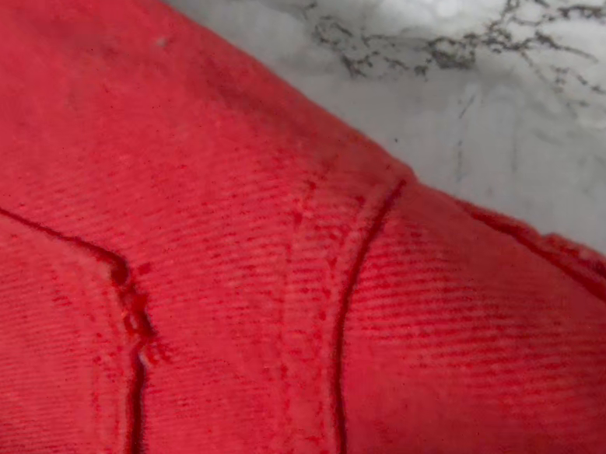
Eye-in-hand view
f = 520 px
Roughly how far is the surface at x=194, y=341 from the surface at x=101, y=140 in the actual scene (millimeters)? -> They're about 39 mm apart.
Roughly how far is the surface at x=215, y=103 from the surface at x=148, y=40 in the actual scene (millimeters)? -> They're about 21 mm apart.
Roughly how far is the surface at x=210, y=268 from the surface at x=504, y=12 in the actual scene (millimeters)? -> They're about 75 mm apart.
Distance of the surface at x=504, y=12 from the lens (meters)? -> 0.104 m or so.
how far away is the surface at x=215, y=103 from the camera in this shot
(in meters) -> I'd say 0.100 m.
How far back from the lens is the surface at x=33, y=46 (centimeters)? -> Depth: 11.9 cm.
